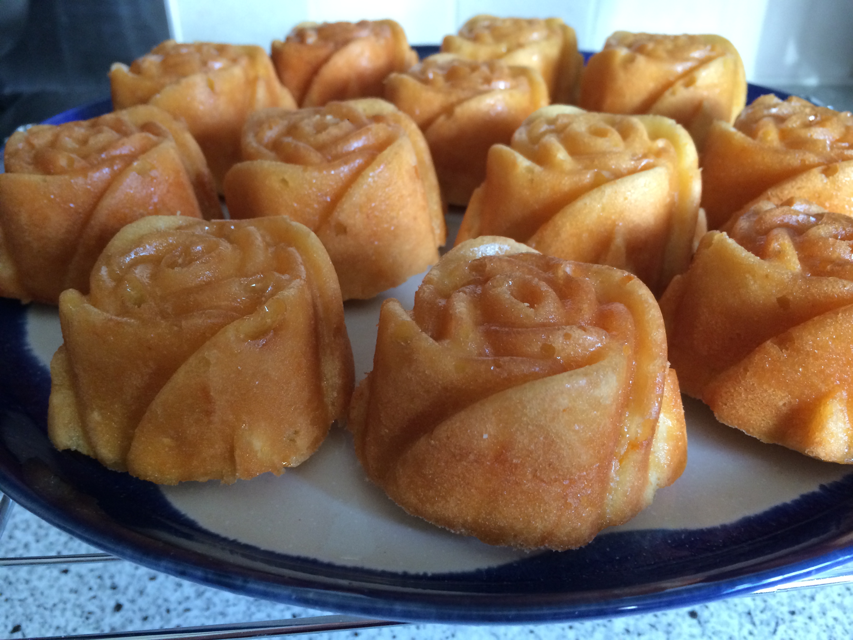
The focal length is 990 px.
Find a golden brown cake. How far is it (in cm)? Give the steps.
Location: (520, 398)
Endpoints: (359, 387), (681, 410)
Span in pixels = √((681 - 359)² + (410 - 387)²) = 323 px
True span ≈ 6.2 cm
Distance = focal length · true span / span in pixels = 990 · 6.2 / 323 = 19.0 cm
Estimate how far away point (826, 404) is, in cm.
20.4
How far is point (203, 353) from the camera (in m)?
0.195
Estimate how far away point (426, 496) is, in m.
0.192
